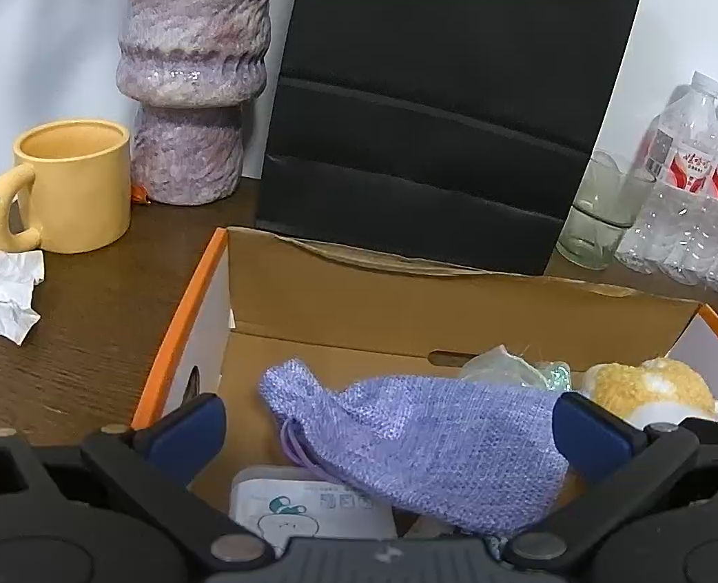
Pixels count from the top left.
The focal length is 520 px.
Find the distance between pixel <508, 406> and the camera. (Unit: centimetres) Somewhere near 20.2 centimetres.
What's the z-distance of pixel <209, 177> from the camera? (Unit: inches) Roughly 17.0 inches.
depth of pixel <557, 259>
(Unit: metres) It's 0.495 metres away.
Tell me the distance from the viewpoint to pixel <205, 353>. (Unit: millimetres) Around 244 millimetres.
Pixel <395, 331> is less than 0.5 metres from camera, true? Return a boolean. true
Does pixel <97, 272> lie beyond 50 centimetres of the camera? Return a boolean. false
